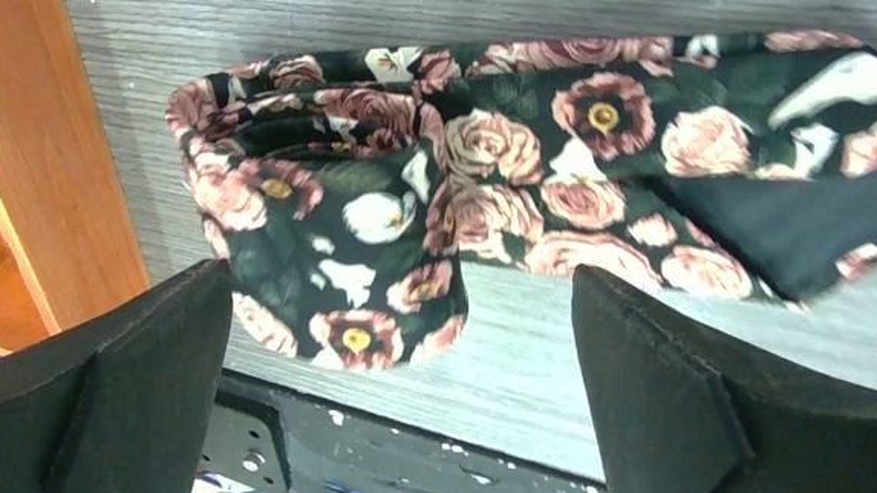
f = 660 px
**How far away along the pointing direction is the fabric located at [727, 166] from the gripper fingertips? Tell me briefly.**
Around 2 centimetres forward.

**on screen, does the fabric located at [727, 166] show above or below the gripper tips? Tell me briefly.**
The fabric located at [727, 166] appears above the gripper tips in the 2D image.

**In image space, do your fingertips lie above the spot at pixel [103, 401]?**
Yes.

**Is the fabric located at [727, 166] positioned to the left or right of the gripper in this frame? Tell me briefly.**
The answer is right.

